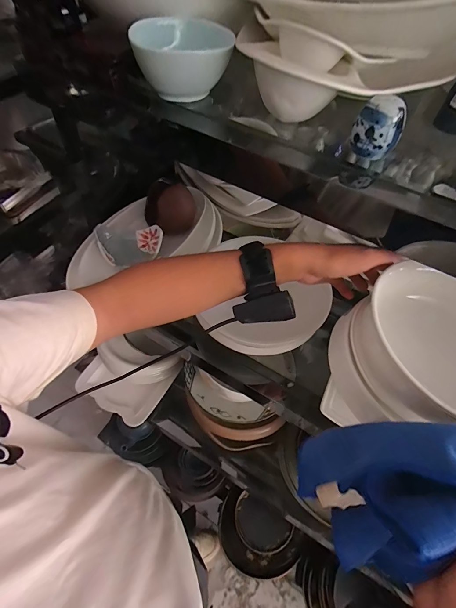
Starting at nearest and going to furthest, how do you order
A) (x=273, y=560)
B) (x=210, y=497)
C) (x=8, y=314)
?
(x=8, y=314) → (x=273, y=560) → (x=210, y=497)

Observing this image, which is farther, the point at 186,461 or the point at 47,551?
the point at 186,461

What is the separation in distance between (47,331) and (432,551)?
312 mm

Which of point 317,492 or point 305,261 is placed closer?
point 317,492

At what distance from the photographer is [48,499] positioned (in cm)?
21.9

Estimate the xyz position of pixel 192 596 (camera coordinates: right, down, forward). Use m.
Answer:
(-0.041, 0.337, 0.348)

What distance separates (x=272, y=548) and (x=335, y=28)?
131.1 cm

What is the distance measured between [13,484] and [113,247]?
475 millimetres

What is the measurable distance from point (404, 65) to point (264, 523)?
1.242 m

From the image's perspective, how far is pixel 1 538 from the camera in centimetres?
17.3

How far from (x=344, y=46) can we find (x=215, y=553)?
1441 millimetres

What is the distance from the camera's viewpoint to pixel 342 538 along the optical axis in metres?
0.274

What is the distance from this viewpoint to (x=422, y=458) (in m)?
0.207

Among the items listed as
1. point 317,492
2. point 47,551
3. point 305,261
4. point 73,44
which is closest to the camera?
point 47,551

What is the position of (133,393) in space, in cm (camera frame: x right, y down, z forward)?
(-26.7, 25.2, 85.1)

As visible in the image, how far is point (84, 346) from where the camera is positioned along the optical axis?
29.6cm

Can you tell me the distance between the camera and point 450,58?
0.363 m

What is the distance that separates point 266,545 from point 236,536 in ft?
0.346

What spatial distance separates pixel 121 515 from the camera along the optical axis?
30.2cm

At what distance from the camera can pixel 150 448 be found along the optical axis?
1170 mm

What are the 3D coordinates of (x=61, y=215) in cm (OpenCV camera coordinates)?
(-73.7, -39.4, 133.8)

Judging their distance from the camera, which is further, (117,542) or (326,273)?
(326,273)

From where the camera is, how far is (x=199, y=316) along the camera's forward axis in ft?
1.661
